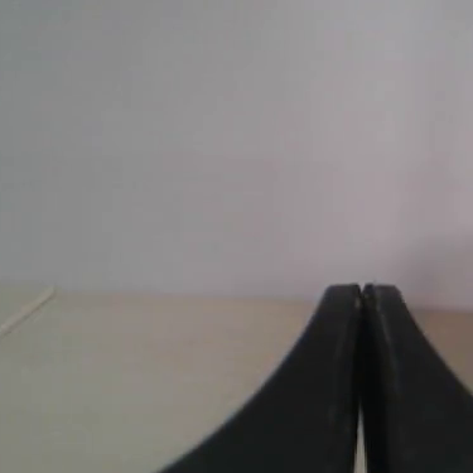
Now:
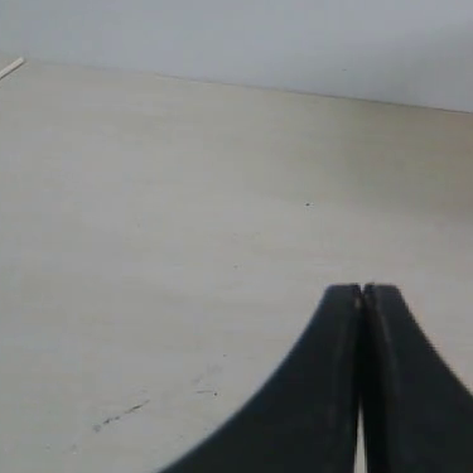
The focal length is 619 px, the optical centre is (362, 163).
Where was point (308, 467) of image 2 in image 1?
on the gripper
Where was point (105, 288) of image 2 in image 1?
out of view
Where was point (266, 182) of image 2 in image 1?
hidden
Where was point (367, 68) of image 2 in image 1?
[383, 273]
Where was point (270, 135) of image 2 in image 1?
hidden
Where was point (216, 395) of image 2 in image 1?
out of view
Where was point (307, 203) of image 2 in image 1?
hidden
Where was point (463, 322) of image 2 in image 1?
out of view
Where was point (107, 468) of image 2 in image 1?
out of view
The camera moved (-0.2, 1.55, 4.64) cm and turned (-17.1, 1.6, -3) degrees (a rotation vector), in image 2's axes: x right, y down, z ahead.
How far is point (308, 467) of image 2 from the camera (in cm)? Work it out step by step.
Same point in image 1: it moves with the camera, so can't triangulate
Estimated depth ≈ 6.2 cm
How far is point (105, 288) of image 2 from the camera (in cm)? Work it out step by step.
Same point in image 1: out of view, so can't triangulate
Estimated depth ≈ 39.5 cm
